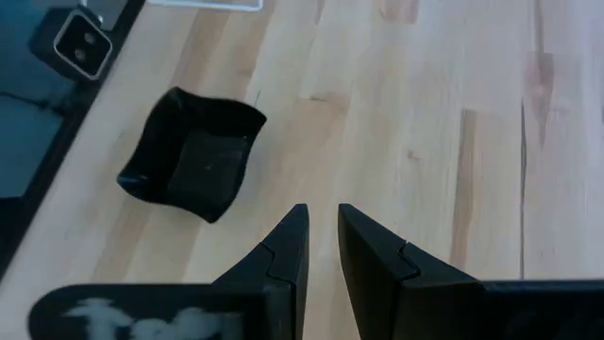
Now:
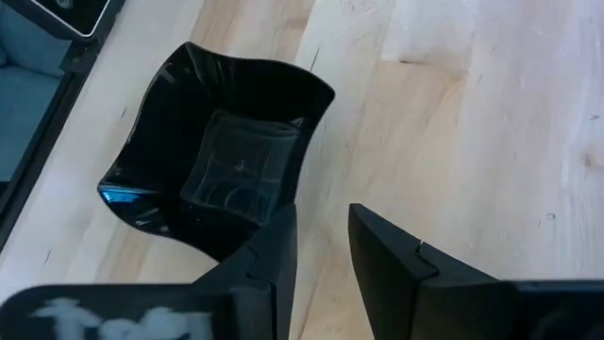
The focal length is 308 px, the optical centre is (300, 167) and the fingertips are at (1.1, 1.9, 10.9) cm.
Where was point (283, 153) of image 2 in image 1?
[235, 156]
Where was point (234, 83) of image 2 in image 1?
[204, 113]
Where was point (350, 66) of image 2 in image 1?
[280, 101]
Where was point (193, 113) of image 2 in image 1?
[178, 131]
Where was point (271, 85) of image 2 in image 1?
[229, 114]
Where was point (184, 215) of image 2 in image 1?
[170, 197]
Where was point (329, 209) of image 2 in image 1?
[266, 191]
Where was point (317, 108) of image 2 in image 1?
[256, 128]
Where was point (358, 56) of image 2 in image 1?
[285, 94]
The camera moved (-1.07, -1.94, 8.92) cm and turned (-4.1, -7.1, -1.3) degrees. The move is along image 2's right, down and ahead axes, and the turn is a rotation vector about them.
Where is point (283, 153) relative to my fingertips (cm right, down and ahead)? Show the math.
Same point in image 1: (235, 156)
Lens distortion: small
With the camera's turn undone = (235, 156) rotated by (4.1, 7.1, 1.3) degrees = (274, 133)
Parallax in y = 133 - 153 = -20 px
Pixels from centre = 133 - 167 = -34 px
Depth = (focal length * move down - pixels from centre * move ahead) / parallax = (308 * (-1.94) - (-34) * 8.92) / (-20) = (-597.52 - (-303.28)) / (-20) = -294.24 / (-20) = 14.7 cm
Right of the camera = (x - centre x) * depth / focal length = (283 - 300) * 14.7 / 308 = -0.8 cm
Down from the camera = (y - centre y) * depth / focal length = (153 - 167) * 14.7 / 308 = -0.7 cm
Offset = (right, down, depth) - fingertips = (-0.8, -0.7, 14.7) - (1.1, 1.9, 10.9) = (-1.9, -2.6, 3.8) cm
Would closing now pinch that exact spot? no
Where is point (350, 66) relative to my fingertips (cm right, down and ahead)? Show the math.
Same point in image 1: (280, 101)
Lens distortion: small
With the camera's turn undone = (280, 101) rotated by (4.1, 7.1, 1.3) degrees = (320, 78)
Parallax in x = 320 - 350 = -30 px
Pixels from centre = 320 - 300 = 20 px
Depth = (focal length * move right - pixels from centre * move ahead) / parallax = (308 * (-1.07) - 20 * 8.92) / (-30) = (-329.56 - 178.4) / (-30) = -507.96 / (-30) = 16.9 cm
Right of the camera = (x - centre x) * depth / focal length = (350 - 300) * 16.9 / 308 = 2.7 cm
Down from the camera = (y - centre y) * depth / focal length = (66 - 167) * 16.9 / 308 = -5.5 cm
Offset = (right, down, depth) - fingertips = (2.7, -5.5, 16.9) - (1.1, 1.9, 10.9) = (1.6, -7.4, 6.0) cm
Would closing now pinch that exact spot? no
